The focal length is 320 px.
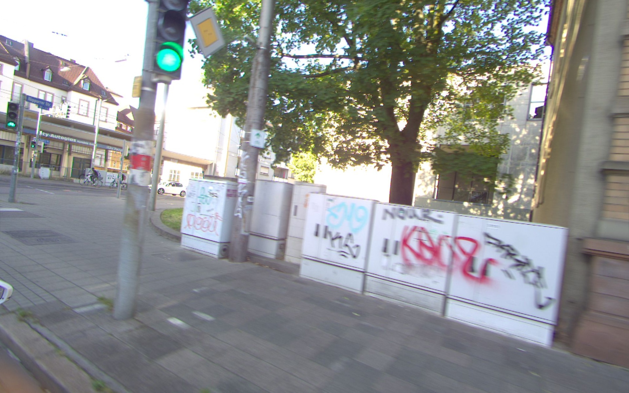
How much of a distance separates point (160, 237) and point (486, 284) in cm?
696

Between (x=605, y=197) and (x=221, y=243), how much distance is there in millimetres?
5678

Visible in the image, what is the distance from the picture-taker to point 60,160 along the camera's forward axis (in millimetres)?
40521

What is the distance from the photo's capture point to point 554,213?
6250 millimetres

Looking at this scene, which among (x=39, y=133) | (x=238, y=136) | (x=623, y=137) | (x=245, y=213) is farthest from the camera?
(x=238, y=136)

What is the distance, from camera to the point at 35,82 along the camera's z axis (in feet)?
158

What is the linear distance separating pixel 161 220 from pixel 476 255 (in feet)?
29.9

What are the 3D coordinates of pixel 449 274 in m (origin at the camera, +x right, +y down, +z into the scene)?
(1.80, 0.89, 4.33)

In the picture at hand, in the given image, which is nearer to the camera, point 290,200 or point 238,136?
point 290,200

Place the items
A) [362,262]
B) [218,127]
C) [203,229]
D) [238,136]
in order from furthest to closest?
[238,136]
[218,127]
[203,229]
[362,262]

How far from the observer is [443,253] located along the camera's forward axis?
4.32 meters

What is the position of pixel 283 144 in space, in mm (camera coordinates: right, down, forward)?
(-911, -1641, 9144)

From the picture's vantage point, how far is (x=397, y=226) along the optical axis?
4.65 m

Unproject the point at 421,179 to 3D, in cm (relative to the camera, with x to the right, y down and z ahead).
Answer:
(792, -183, 2419)

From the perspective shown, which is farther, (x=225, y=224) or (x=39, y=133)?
(x=39, y=133)

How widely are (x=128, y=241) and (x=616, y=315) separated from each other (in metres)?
7.90

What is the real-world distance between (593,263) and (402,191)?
5551 mm

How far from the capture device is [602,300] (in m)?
3.56

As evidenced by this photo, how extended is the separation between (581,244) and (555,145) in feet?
17.6

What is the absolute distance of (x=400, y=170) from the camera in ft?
30.0

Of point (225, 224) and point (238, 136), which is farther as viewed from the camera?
point (238, 136)

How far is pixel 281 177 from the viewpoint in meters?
60.6

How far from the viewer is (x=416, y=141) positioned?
27.2 feet
